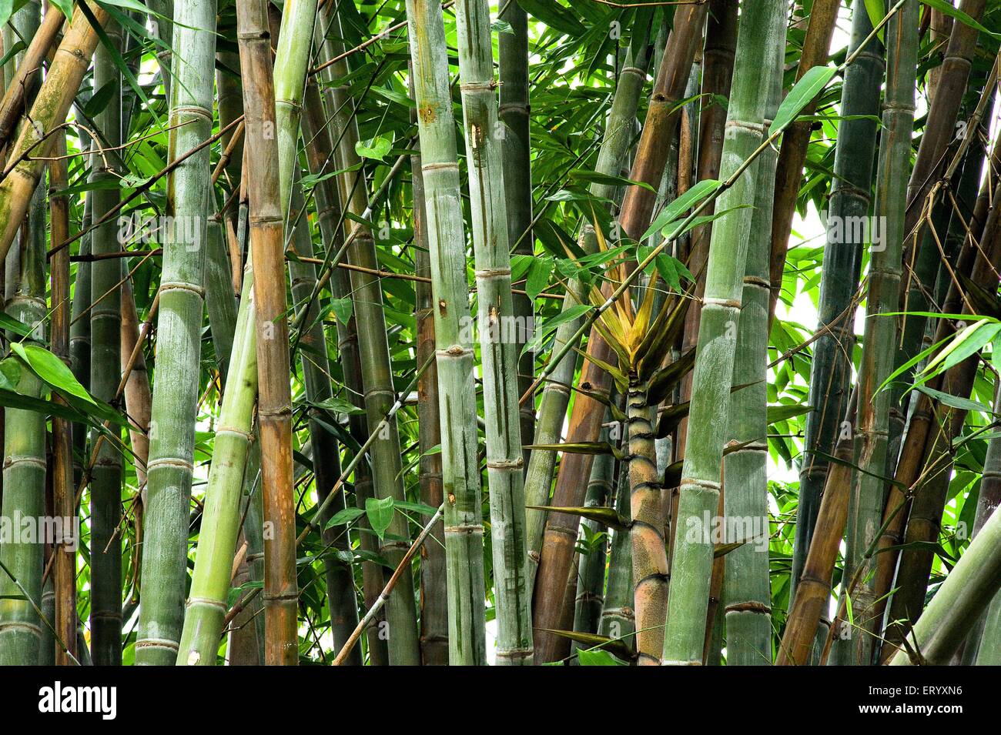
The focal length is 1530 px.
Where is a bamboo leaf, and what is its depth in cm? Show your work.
Position in the image: (597, 642)
Opposite edges: (540, 628), (633, 653)
Size in the image = √((633 - 540)² + (653 - 628)²) = 96 px
Physical size ≈ 19.7 cm
Distance = focal length · physical size / size in the image = 1530 · 19.7 / 96 = 314.0 cm
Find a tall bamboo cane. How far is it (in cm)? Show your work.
Position in the image: (599, 349)
Opposite edges: (544, 659), (689, 9)
Size in the image = √((689 - 544)² + (659 - 9)²) = 666 px
Physical size ≈ 154.3 cm
Distance = focal length · physical size / size in the image = 1530 · 154.3 / 666 = 354.5 cm
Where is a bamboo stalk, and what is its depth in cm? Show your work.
Position in the image: (104, 378)
Opposite edges: (104, 663), (109, 23)
Size in the image = √((109 - 104)² + (663 - 23)²) = 640 px
Physical size ≈ 166.1 cm
Distance = focal length · physical size / size in the image = 1530 · 166.1 / 640 = 397.1 cm
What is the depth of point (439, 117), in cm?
301.4
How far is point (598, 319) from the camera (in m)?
3.208
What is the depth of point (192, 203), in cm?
322.9
